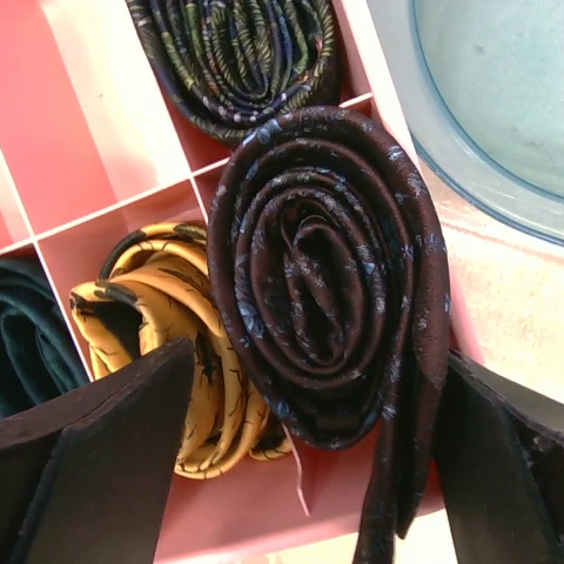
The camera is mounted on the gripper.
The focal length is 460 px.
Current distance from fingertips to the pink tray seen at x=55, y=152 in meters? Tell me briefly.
0.126 m away.
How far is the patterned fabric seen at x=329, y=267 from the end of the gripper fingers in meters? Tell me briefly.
That's about 0.029 m.
